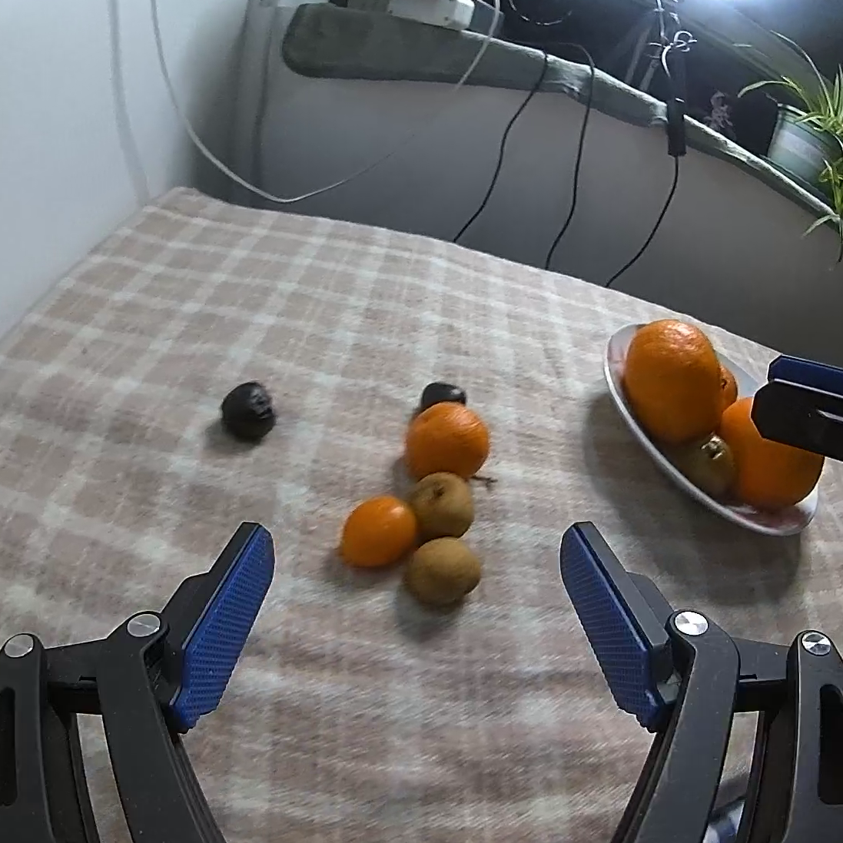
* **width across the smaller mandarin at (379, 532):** 3 cm
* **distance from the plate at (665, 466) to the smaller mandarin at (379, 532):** 14 cm
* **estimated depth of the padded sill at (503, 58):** 39 cm
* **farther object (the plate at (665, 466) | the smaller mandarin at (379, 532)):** the plate
